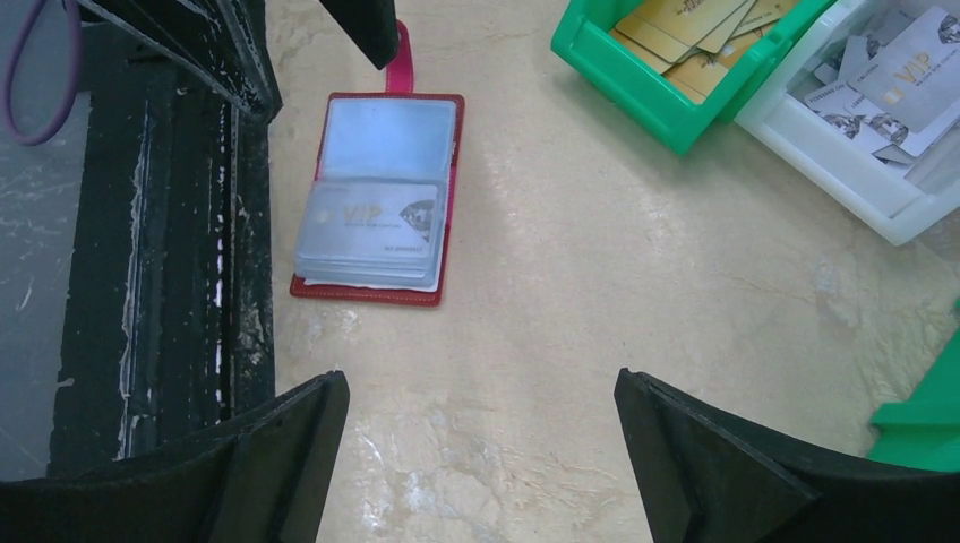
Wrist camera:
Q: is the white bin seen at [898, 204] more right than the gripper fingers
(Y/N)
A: Y
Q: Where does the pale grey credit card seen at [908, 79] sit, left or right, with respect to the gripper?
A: right
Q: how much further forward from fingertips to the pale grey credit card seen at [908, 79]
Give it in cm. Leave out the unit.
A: 22.6
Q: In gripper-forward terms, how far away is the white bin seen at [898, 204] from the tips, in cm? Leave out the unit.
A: 13.5
